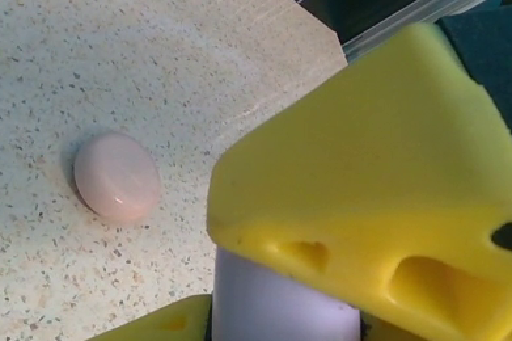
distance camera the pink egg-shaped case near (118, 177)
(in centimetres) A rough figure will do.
It's 26 cm away.
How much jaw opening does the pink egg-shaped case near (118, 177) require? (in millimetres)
About 46 mm across.
